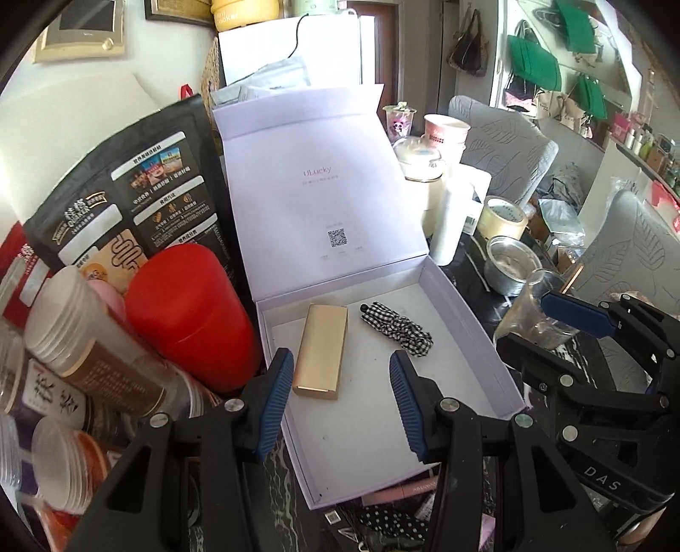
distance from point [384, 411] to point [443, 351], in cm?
10.3 cm
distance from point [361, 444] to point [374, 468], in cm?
2.9 cm
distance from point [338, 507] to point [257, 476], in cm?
8.9 cm
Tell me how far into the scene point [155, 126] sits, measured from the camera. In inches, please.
6.7 in
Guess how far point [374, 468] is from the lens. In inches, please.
8.4 in
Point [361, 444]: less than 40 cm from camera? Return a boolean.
true
